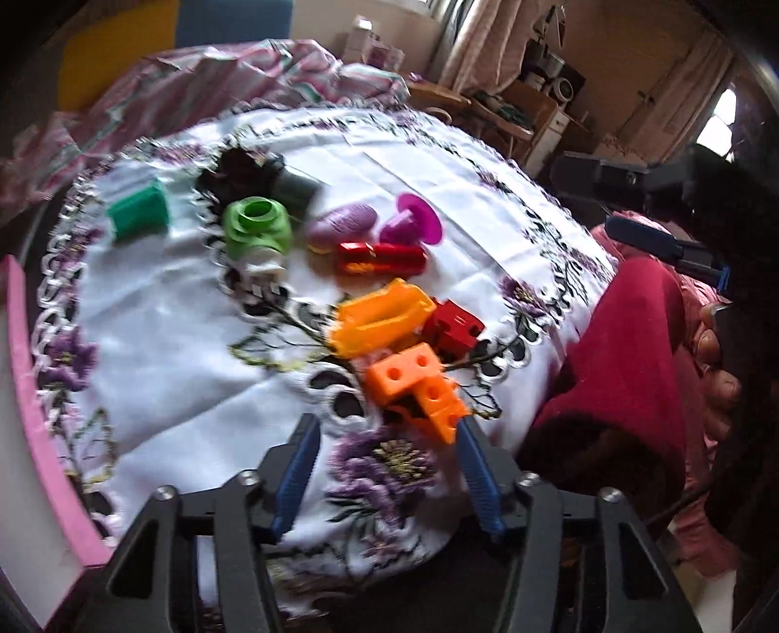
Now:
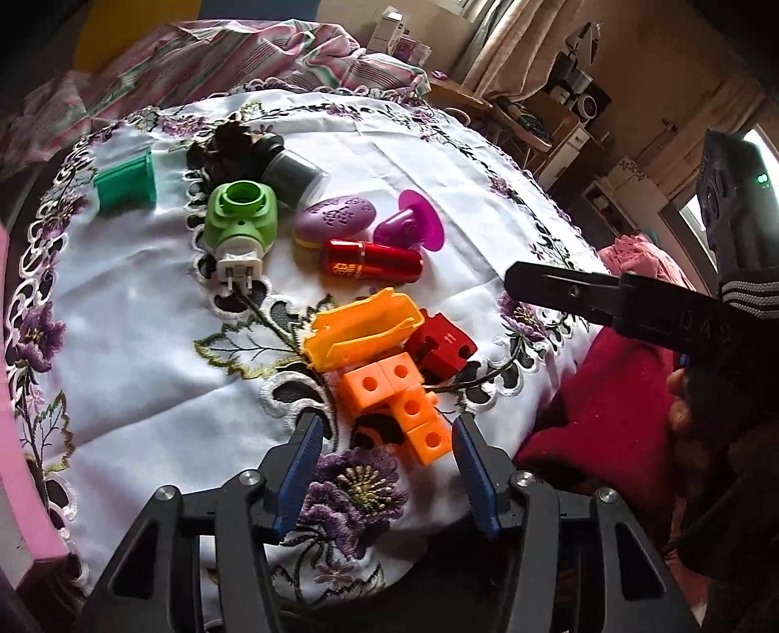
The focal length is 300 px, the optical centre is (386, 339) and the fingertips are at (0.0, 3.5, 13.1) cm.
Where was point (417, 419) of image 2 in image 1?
[439, 403]
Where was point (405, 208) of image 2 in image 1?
[404, 209]
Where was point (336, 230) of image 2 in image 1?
[345, 235]
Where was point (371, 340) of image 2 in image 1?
[390, 324]
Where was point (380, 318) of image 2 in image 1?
[396, 308]
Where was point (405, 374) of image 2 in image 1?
[425, 363]
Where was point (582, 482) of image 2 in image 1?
[598, 439]
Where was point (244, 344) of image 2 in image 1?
[276, 343]
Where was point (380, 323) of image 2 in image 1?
[396, 312]
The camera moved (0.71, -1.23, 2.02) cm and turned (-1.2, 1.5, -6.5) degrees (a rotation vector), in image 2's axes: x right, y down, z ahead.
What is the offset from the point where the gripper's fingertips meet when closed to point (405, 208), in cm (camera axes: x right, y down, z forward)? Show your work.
Match in image 1: (404, 209)
Lens distortion: small
Corrected for the turn = (404, 209) rotated by (1.2, -1.5, 6.5) degrees = (411, 204)
Parallax in x = 411 - 405 = 6 px, too small to triangulate
Estimated depth ≈ 23.3 cm
Right of the camera ≈ 1.6 cm
Down from the camera ≈ -11.0 cm
From the fingertips = (right, down, depth) - fingertips = (1.6, -11.0, 23.3) - (0.0, 3.5, 13.1) = (1.6, -14.5, 10.2) cm
If I closed now, would that point be between the fingertips? no
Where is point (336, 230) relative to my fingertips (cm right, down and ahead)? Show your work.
Match in image 1: (345, 235)
Lens distortion: too large to triangulate
Estimated depth ≈ 20.3 cm
Right of the camera ≈ -3.6 cm
Down from the camera ≈ -7.9 cm
From the fingertips = (right, down, depth) - fingertips = (-3.6, -7.9, 20.3) - (0.0, 3.5, 13.1) = (-3.6, -11.4, 7.2) cm
If I closed now, would that point be between the fingertips? no
